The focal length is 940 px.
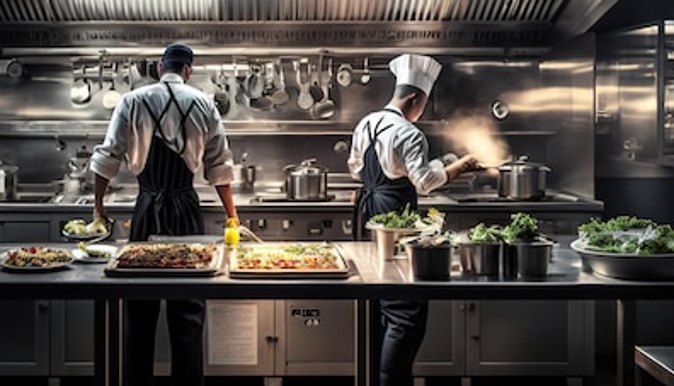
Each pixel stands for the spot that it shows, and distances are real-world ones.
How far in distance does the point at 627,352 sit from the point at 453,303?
6.72 feet

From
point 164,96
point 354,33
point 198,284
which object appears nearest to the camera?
point 198,284

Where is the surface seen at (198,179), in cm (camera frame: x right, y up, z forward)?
(-102, 10, 687)

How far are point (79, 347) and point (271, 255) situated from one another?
2488mm

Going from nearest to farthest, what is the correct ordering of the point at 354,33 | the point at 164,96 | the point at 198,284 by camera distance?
the point at 198,284 < the point at 164,96 < the point at 354,33

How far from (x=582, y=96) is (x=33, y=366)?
4.10 metres

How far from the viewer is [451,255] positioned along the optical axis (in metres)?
3.82

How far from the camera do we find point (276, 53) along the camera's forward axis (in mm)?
6680

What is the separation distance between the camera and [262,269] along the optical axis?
3540mm

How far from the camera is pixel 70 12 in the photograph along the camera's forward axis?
21.4ft

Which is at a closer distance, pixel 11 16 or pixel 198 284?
pixel 198 284

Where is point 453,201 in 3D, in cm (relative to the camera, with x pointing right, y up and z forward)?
(76, -5, 620)

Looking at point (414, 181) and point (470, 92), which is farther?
point (470, 92)

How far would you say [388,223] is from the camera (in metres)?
3.84

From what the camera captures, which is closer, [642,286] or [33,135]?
[642,286]

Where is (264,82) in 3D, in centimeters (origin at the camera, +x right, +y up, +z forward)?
(-52, 80, 674)

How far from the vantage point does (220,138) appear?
4810 mm

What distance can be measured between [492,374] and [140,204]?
2545mm

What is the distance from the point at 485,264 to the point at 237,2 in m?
3.49

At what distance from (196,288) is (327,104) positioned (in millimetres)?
3604

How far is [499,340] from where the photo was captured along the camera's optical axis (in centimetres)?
599

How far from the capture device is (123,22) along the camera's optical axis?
659 cm

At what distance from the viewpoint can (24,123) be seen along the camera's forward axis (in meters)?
6.65
